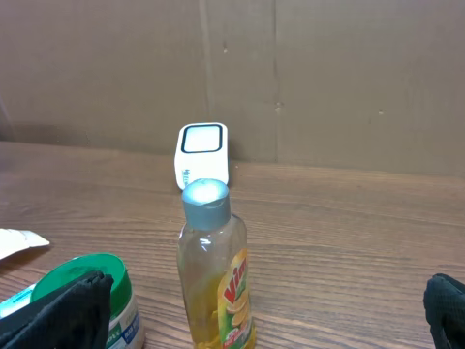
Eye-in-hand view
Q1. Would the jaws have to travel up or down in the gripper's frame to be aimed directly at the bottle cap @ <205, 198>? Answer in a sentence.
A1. Move down.

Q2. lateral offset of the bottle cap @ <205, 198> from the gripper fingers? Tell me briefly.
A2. Something like 4.5 cm left.

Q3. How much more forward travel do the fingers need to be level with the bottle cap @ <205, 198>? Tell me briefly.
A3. Still 10.6 cm.

